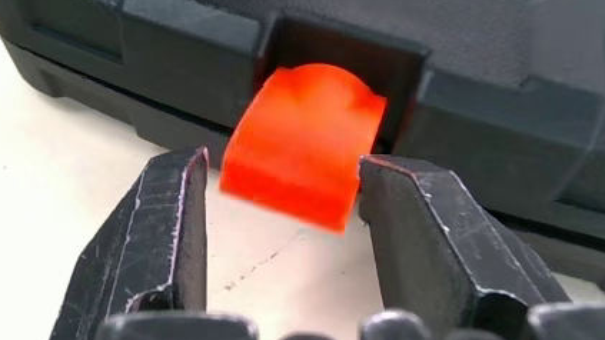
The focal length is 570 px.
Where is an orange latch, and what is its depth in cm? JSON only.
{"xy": [302, 139], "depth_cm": 11.7}
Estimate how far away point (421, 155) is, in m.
0.128
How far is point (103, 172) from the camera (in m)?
0.176
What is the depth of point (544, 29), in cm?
12.9
